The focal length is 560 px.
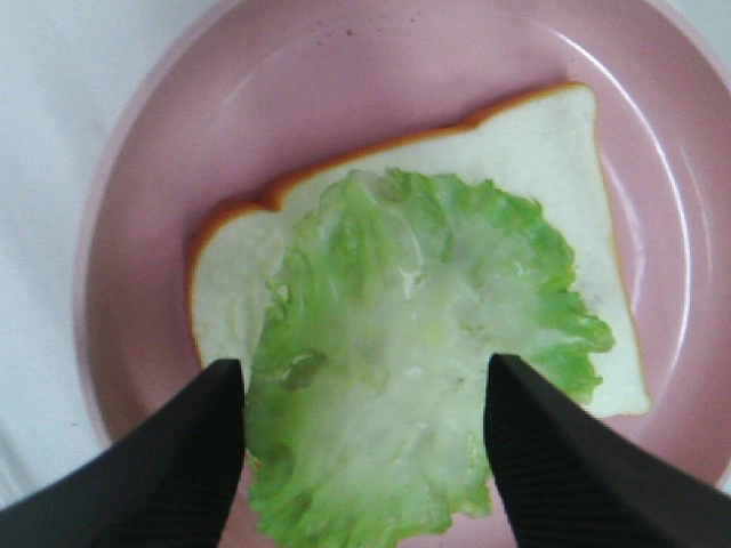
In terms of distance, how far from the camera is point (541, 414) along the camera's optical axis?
3.60 inches

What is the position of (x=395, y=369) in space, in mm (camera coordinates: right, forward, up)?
(9, 156, -33)

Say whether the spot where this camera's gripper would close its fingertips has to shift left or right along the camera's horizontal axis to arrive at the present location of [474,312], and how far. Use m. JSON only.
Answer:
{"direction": "right", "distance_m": 0.032}

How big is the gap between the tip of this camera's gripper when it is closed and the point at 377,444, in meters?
0.04

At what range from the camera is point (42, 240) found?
0.535 feet

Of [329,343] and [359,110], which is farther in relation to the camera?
[359,110]

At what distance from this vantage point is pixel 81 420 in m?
0.17

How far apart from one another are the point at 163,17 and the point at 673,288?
18.4cm

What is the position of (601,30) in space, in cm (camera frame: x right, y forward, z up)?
(6.9, 16.5, 6.4)

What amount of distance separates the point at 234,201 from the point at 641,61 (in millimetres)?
127

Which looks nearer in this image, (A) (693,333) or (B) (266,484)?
(B) (266,484)

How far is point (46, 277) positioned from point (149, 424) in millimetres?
97

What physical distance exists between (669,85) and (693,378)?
10.0cm

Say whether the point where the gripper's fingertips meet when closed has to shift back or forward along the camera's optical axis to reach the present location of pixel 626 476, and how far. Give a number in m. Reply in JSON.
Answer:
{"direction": "back", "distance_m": 0.047}

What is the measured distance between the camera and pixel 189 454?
8.6cm

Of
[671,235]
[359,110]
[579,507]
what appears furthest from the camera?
[671,235]

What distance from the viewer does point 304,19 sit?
0.510 feet

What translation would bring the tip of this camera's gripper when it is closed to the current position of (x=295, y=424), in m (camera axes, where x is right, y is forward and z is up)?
(-0.018, 0.026, -0.014)

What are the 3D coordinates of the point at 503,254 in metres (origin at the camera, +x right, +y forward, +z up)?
(0.039, 0.159, -0.001)

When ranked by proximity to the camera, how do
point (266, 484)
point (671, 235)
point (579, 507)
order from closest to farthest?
point (579, 507) → point (266, 484) → point (671, 235)

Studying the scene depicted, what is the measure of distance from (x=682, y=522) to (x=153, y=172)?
0.14 m

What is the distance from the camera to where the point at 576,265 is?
0.17m

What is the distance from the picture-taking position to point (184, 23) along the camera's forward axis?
162mm

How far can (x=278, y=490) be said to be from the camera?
0.15m

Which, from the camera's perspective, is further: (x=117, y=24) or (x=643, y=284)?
(x=643, y=284)

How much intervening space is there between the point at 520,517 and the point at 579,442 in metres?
0.03

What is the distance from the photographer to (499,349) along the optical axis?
0.549 ft
